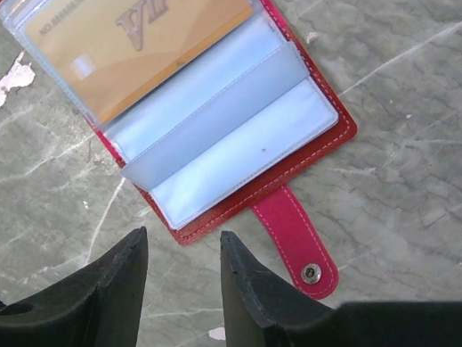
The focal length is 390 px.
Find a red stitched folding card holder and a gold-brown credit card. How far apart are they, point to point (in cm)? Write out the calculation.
Red stitched folding card holder: pixel (174, 57), depth: about 17.1 cm
Gold-brown credit card: pixel (119, 30), depth: about 16.7 cm
Difference across the image: about 2.6 cm
Depth difference = 17.1 - 16.7 = 0.4 cm
Total distance = sqrt(difference across the image^2 + depth difference^2) = sqrt(2.6^2 + 0.4^2) = 2.6 cm
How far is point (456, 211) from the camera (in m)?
0.181
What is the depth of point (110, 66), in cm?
17.4
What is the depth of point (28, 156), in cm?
21.2
